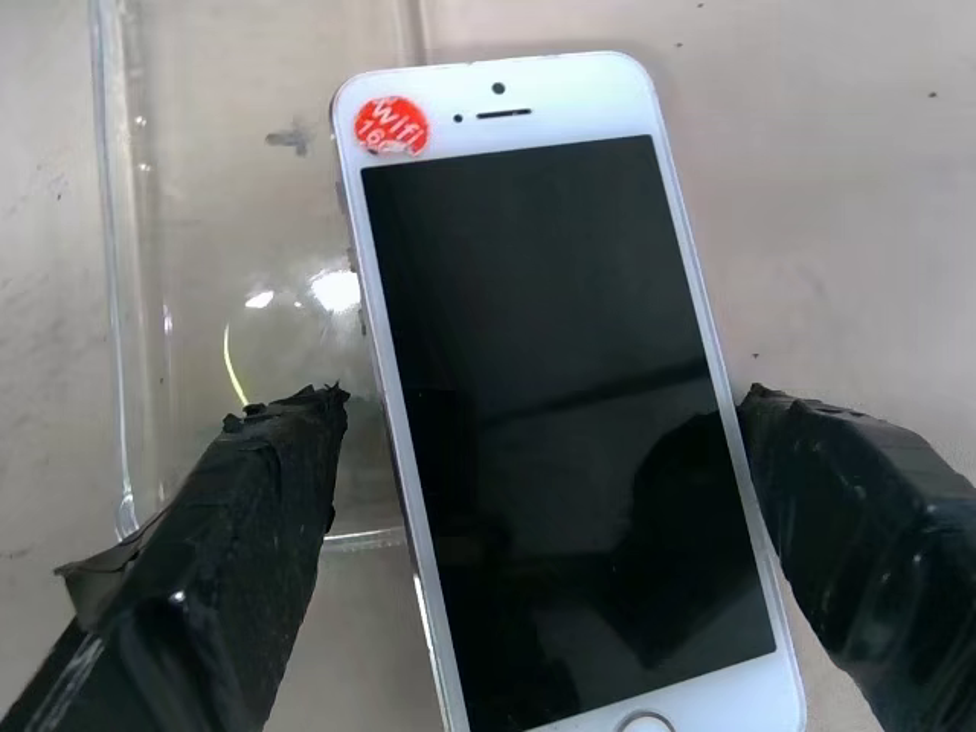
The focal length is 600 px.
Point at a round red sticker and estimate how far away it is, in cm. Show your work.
Pixel: (391, 122)
Endpoints: (354, 125), (427, 125)
Size in the image = 427 - 354 = 73 px
Real size: about 1.2 cm
Depth = focal length * real size / size in the image = 600 * 1.2 / 73 = 9.9 cm
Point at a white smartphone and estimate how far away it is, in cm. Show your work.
Pixel: (554, 212)
Endpoints: (391, 442), (724, 372)
Size in the image = sqrt((724 - 391)^2 + (442 - 372)^2) = 340 px
Real size: about 5.6 cm
Depth = focal length * real size / size in the image = 600 * 5.6 / 340 = 9.9 cm
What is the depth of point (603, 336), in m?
0.099
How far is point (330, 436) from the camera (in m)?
0.095
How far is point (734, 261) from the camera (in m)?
0.112
